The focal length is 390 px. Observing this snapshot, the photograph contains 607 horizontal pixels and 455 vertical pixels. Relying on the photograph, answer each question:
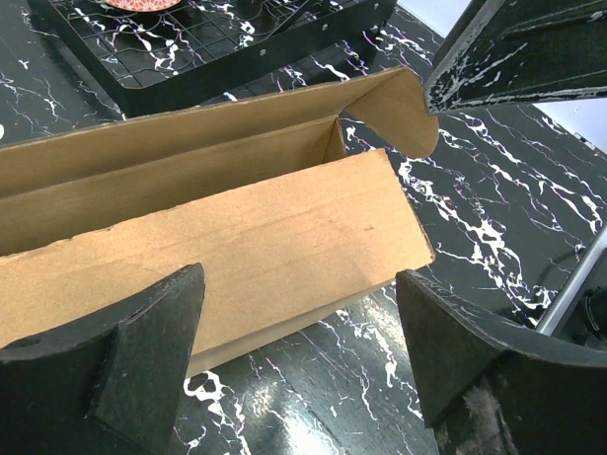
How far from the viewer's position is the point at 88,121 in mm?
398

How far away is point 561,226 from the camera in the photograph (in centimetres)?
44.7

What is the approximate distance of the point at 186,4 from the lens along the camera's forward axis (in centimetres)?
51.6

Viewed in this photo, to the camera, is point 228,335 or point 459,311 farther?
point 228,335

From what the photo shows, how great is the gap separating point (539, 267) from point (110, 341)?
1.469ft

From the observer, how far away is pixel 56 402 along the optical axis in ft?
0.205

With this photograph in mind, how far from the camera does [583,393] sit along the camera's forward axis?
0.056 meters

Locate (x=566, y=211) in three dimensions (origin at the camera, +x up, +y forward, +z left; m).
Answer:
(0.019, 0.460, -0.317)

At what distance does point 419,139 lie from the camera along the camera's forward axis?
0.190 metres

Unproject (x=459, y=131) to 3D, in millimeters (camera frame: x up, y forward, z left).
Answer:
(123, 493, -201)

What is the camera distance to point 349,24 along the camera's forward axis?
0.494 metres

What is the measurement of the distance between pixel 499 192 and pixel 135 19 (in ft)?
1.640

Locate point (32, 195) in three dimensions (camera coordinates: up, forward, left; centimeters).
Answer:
(1.4, 17.2, 12.2)

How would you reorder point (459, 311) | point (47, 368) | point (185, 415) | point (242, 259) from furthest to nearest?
point (185, 415) > point (242, 259) > point (459, 311) > point (47, 368)

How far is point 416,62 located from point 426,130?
41.9 cm

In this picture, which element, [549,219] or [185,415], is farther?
[549,219]

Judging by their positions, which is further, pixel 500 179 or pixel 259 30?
pixel 259 30

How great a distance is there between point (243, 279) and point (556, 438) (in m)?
0.115

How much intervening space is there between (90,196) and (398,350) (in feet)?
0.905

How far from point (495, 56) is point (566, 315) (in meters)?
0.355

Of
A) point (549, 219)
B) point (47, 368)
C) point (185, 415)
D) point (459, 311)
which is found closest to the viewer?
point (47, 368)

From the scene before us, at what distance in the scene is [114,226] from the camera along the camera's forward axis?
14.9cm

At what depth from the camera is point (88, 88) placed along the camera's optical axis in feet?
1.375
